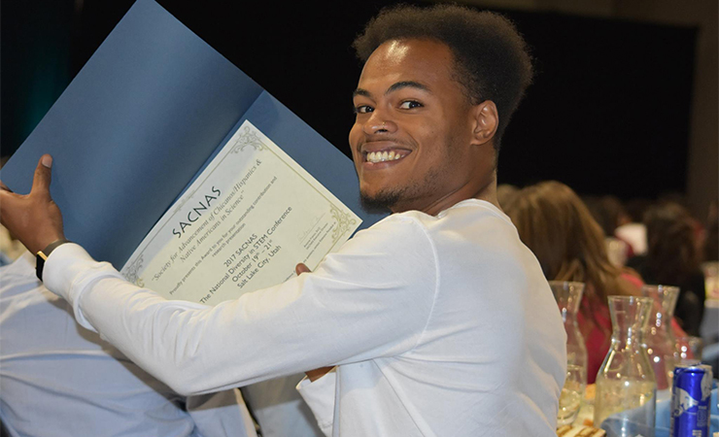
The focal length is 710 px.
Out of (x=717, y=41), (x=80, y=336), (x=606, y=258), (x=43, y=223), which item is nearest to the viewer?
(x=43, y=223)

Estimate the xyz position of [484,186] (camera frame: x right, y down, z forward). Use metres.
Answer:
(0.22, -0.06, 1.26)

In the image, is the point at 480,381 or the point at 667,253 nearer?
the point at 480,381

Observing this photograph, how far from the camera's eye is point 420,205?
49.0 inches

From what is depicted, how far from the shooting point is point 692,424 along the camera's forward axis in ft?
4.26

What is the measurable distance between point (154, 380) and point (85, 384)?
5.3 inches

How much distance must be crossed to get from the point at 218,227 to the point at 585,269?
5.14 feet

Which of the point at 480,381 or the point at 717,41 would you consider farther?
the point at 717,41

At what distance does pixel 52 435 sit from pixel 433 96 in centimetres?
101

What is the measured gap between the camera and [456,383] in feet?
3.33

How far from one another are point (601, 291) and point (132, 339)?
1.82 metres

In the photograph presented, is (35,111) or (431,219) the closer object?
(431,219)

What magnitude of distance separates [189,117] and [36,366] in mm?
606

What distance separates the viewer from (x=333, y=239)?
1392mm

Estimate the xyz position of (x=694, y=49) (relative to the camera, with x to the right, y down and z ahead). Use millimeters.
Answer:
(4742, -2402, 10016)

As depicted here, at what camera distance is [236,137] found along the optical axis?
4.63ft

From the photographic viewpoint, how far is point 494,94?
1.28m

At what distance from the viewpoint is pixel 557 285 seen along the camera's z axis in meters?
1.75

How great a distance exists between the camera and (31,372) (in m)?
1.43

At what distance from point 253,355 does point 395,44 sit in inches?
23.1

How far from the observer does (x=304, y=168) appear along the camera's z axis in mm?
1396

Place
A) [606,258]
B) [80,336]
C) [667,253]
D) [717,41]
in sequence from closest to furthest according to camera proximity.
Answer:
[80,336] → [606,258] → [667,253] → [717,41]

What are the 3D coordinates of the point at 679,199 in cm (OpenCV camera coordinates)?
(400, -24, 883)
